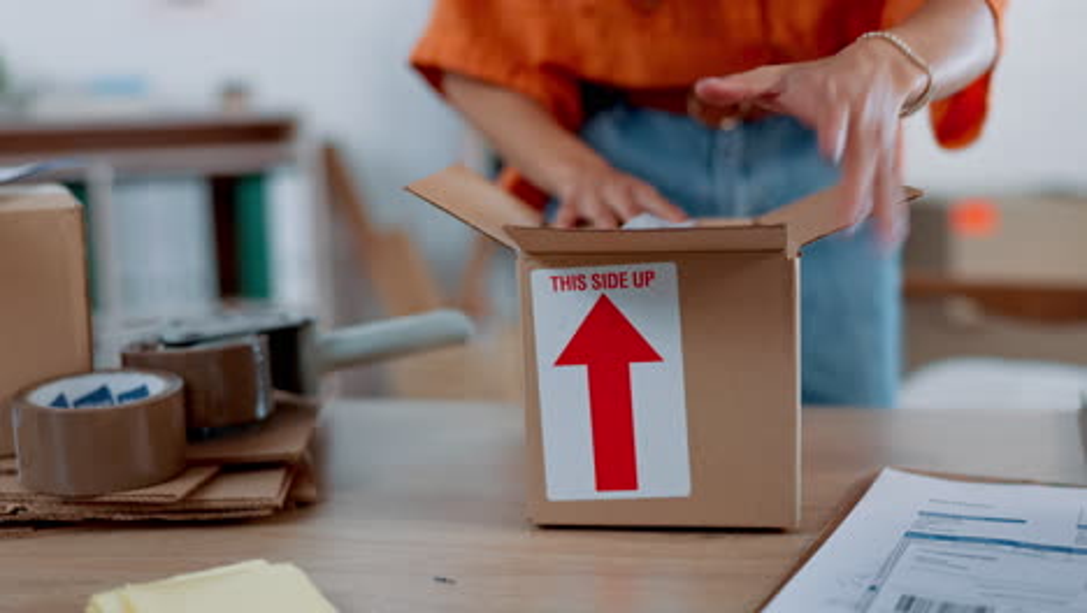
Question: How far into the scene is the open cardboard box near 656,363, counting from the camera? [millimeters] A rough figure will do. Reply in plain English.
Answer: Close to 1165 mm.

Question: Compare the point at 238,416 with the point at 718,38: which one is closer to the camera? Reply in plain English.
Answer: I'd say the point at 238,416.

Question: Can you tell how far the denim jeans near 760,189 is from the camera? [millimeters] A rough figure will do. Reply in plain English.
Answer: Around 1591 mm.

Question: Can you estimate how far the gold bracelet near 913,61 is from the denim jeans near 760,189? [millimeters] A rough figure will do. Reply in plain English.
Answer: Estimated: 414 mm.

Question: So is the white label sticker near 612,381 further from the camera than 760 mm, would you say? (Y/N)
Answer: Y

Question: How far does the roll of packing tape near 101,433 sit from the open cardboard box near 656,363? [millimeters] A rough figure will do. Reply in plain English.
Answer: My estimate is 372 mm.

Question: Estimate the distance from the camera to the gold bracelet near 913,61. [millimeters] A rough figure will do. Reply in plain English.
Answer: I'd say 1184 mm.

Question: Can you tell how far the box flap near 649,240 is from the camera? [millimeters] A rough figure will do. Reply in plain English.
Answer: I'd say 1143 mm.

